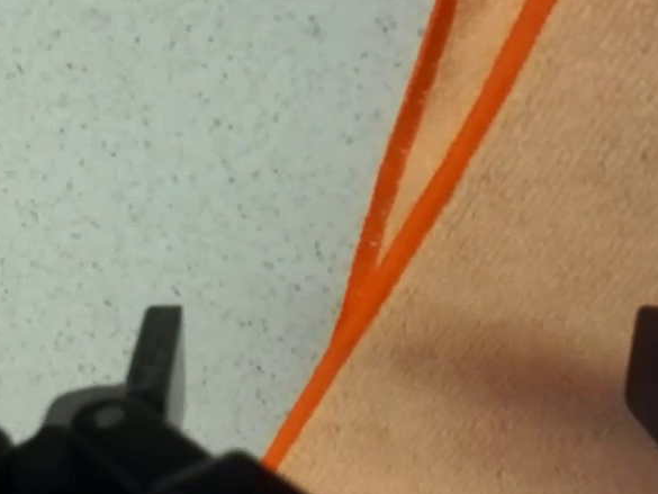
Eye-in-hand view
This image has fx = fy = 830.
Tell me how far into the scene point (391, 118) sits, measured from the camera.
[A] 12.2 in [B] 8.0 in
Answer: B
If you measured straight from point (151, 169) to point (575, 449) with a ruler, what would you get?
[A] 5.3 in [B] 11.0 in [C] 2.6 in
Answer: A
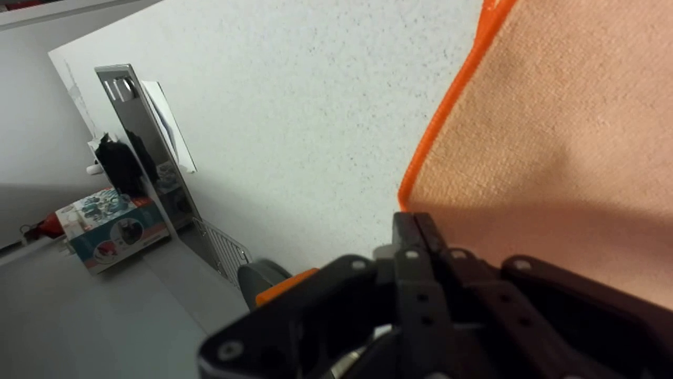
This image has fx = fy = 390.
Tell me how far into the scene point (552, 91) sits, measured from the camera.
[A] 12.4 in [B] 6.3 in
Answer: B
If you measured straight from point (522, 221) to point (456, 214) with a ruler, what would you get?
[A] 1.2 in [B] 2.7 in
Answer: A
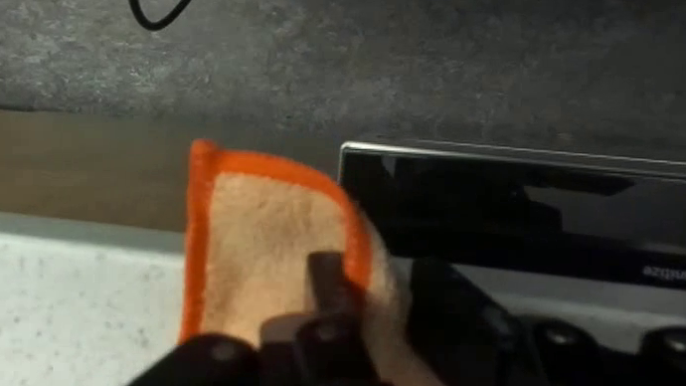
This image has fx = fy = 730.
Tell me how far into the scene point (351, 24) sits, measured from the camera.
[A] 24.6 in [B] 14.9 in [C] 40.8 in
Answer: C
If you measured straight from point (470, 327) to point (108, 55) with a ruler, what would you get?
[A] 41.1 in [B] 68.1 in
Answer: A
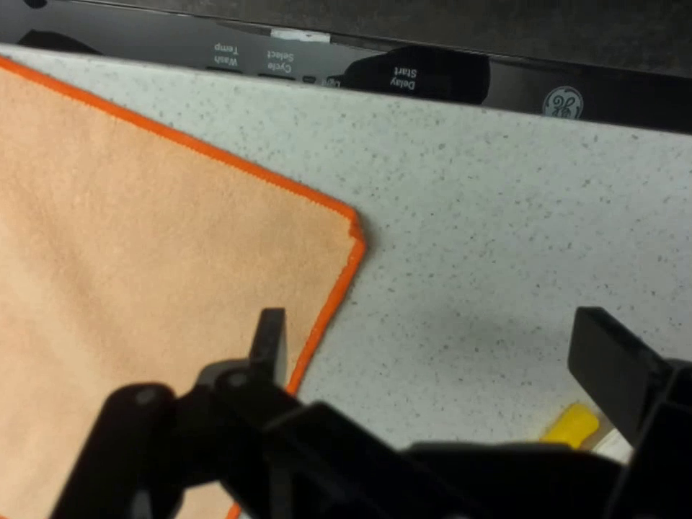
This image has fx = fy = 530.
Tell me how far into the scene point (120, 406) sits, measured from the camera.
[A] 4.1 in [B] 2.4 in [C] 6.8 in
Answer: A
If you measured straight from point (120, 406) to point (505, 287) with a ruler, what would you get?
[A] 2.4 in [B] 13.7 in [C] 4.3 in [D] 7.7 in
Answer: D
